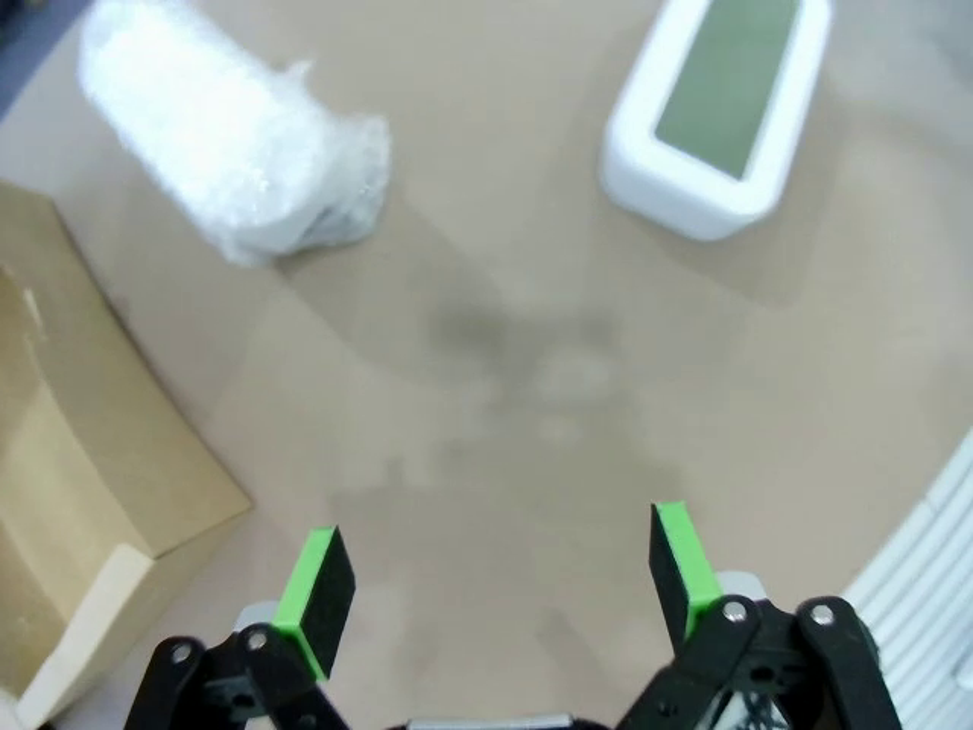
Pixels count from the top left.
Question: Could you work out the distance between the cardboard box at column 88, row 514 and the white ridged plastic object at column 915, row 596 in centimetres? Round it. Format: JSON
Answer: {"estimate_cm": 62}

